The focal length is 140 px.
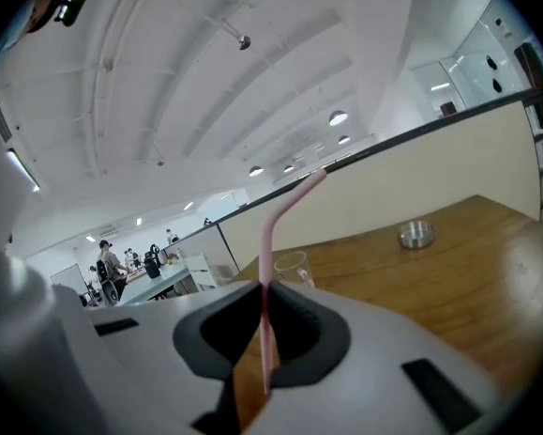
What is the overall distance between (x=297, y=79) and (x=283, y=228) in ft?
12.84

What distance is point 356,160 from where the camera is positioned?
433mm

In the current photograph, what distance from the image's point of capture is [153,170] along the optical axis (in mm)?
3088

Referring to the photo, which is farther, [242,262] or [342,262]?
[242,262]

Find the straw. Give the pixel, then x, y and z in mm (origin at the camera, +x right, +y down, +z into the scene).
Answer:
[279, 210], at (6, -5, 103)

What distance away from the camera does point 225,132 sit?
11.842 ft

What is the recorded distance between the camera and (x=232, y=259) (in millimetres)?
974

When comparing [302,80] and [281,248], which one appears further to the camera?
[302,80]

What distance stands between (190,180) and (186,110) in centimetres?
207.3

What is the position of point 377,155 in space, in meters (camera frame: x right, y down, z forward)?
(0.361, -0.205, 0.391)

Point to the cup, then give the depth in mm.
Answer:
[294,268], 291 mm

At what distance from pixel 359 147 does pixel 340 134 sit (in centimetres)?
89.2

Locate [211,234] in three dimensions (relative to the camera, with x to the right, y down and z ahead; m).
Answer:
(-0.451, 0.130, 1.014)

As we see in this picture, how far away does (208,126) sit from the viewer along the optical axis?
119.11 inches

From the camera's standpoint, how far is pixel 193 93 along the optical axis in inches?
79.52

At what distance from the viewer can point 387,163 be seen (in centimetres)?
38.1

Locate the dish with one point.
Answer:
[417,234]

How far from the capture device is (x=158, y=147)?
2.80 metres

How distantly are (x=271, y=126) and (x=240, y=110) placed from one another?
1.29 m

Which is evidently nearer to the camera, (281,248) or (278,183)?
(281,248)
